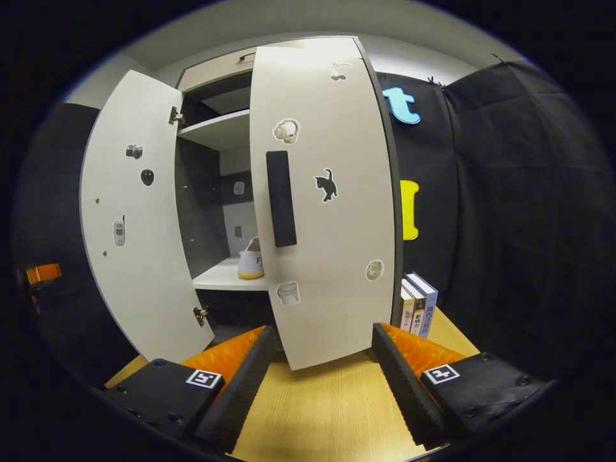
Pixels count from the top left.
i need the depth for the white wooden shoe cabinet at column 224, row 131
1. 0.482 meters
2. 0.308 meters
1
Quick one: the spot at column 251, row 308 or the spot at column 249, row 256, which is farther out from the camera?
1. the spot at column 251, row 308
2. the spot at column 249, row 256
1
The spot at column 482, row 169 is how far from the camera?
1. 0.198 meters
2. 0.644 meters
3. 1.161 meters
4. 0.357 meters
2
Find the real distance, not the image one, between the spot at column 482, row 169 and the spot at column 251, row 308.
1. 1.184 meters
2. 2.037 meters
1
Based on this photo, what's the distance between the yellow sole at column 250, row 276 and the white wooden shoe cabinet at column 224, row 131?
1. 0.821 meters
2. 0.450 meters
2
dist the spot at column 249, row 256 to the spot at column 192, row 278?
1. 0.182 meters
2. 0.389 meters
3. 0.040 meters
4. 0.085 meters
1
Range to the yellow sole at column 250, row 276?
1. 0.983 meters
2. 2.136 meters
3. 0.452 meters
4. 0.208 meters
3
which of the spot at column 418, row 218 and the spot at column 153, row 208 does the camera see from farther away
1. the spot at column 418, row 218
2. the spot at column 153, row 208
1
